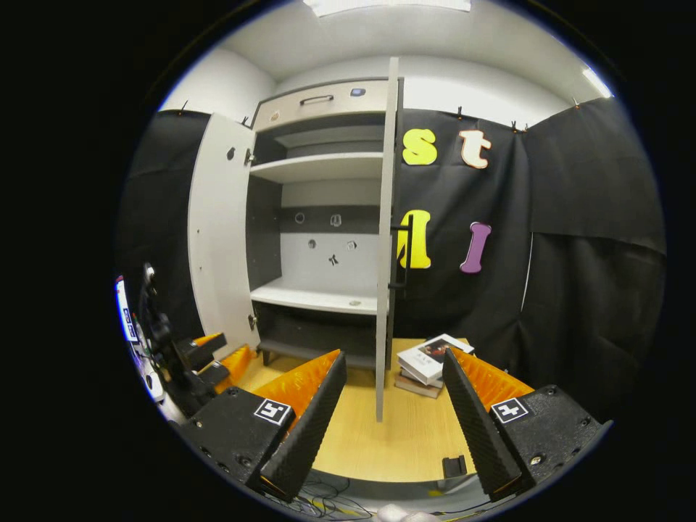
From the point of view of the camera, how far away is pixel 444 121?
872 millimetres

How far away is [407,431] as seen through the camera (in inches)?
15.21

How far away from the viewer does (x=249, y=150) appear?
579mm

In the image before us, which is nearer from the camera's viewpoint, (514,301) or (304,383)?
(304,383)

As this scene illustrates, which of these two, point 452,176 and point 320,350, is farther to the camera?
point 452,176

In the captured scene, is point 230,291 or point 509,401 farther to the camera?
point 230,291

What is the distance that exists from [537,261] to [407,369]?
0.92 metres

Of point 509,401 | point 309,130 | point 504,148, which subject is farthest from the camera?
point 504,148

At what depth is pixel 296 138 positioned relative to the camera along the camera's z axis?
651mm

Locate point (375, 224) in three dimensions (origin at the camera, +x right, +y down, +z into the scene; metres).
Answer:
(0.093, -0.148, 0.767)

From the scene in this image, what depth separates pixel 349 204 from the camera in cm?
77.5

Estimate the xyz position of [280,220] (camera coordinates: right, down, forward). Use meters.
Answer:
(-0.282, -0.188, 0.851)

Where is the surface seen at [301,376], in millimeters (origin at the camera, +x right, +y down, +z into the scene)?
(-31, 74, 109)

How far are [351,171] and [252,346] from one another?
73.6 centimetres

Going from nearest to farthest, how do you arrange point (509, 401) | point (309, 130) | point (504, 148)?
point (509, 401) < point (309, 130) < point (504, 148)

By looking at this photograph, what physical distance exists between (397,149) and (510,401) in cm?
60.2

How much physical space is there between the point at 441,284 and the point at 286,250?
0.77 meters

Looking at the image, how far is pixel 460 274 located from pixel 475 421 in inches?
42.86

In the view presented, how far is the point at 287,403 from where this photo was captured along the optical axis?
7.9 cm

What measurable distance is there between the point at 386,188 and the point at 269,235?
2.015ft

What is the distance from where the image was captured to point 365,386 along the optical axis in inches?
24.87

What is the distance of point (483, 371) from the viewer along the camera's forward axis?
9.0 centimetres

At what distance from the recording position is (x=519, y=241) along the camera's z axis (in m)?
0.89
